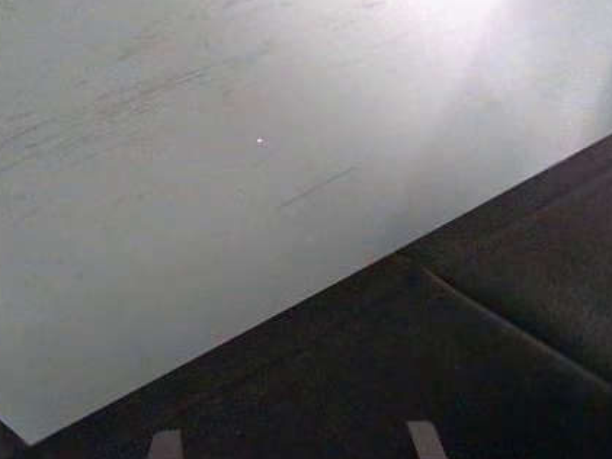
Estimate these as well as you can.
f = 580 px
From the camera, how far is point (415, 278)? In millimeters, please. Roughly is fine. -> 410 mm
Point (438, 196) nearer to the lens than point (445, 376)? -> No
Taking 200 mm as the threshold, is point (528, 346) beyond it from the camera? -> Yes
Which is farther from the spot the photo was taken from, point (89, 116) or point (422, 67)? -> Point (422, 67)
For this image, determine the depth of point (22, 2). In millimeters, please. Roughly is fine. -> 553 mm
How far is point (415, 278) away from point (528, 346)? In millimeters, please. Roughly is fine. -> 98 mm
